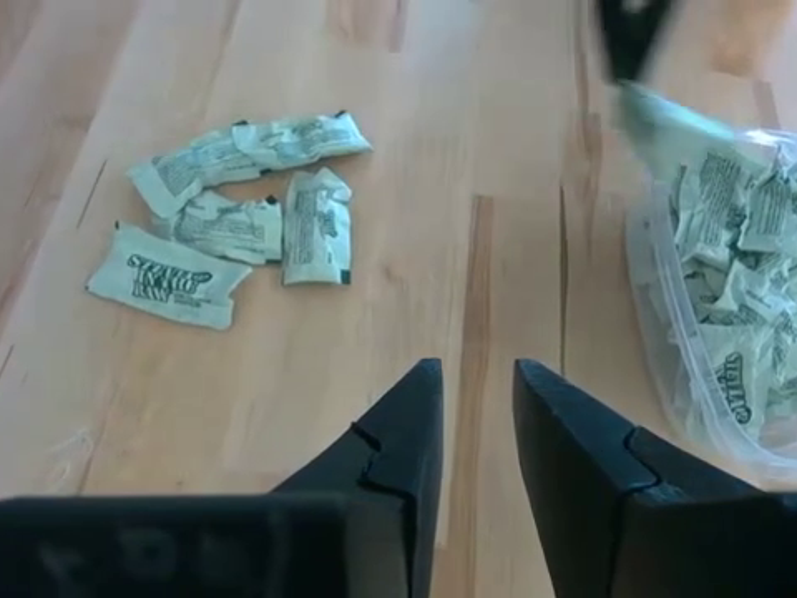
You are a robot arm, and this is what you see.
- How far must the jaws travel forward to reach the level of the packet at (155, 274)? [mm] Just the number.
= 106
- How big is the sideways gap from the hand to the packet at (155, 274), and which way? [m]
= left by 0.123
